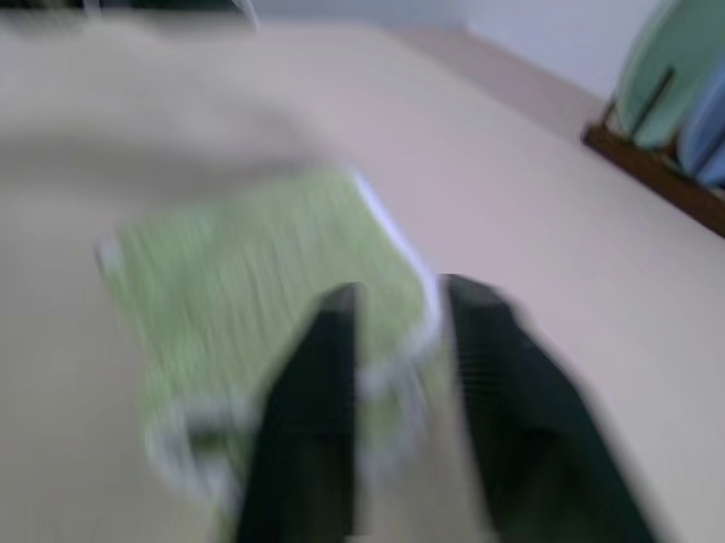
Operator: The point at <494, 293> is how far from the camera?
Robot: 3.4 inches
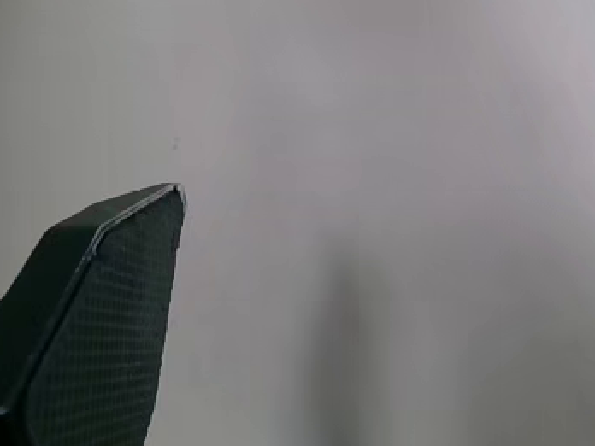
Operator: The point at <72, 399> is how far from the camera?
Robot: 2.6 inches
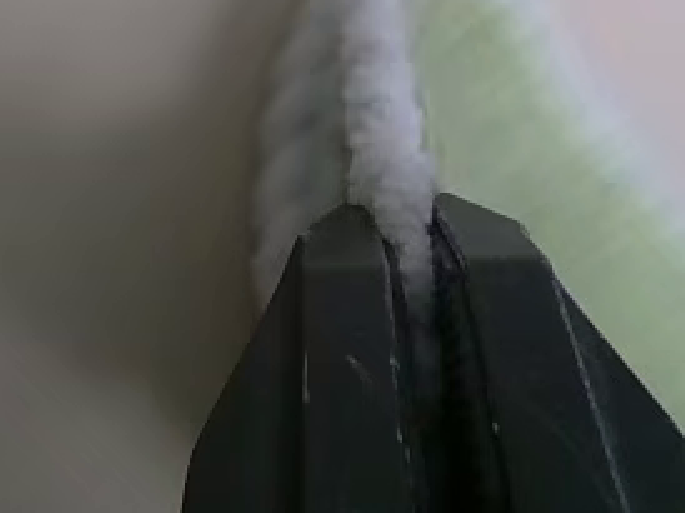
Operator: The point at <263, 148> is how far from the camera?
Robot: 4.2 inches
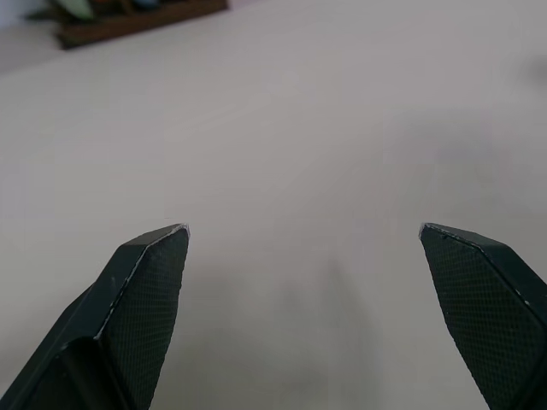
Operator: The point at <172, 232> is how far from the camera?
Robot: 3.5 inches
